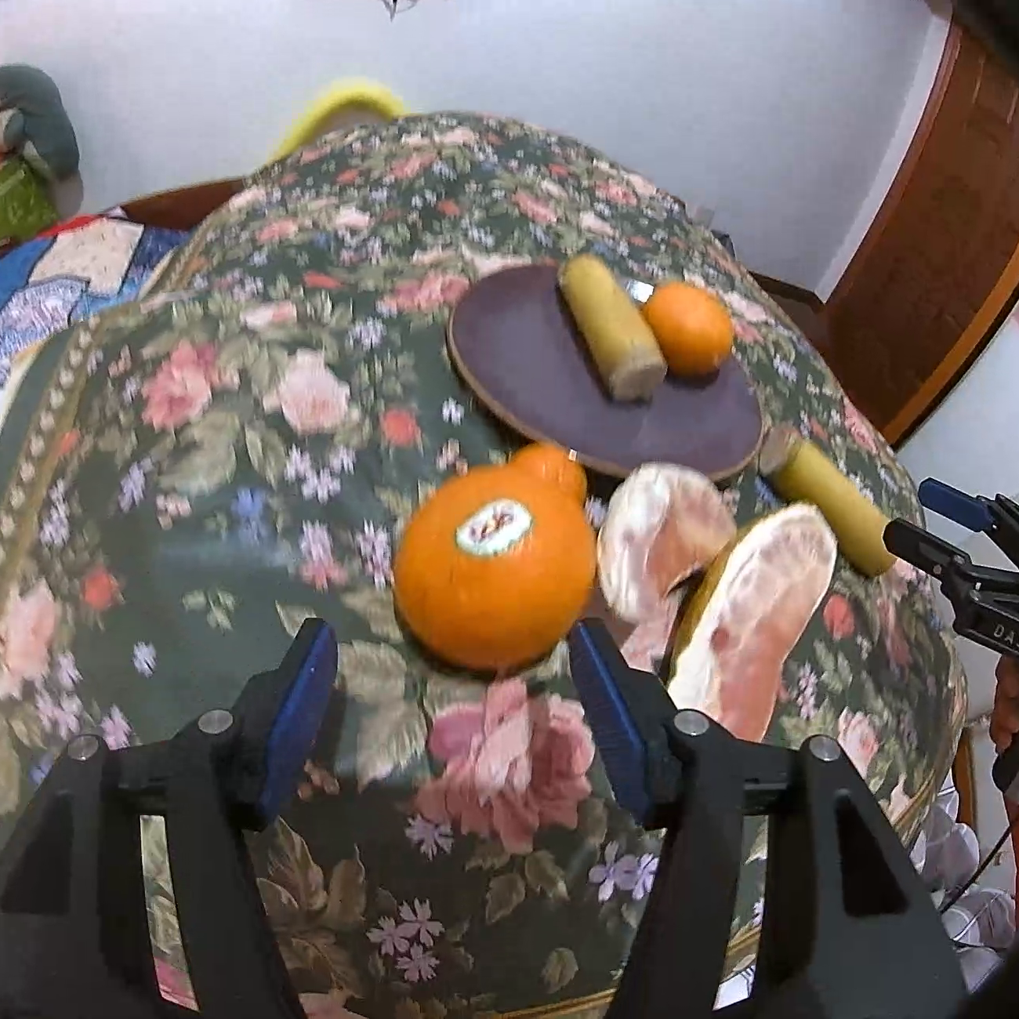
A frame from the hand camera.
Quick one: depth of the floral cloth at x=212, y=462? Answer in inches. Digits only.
7.2
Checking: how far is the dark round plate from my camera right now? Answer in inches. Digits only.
10.2
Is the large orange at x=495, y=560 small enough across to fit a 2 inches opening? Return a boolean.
False
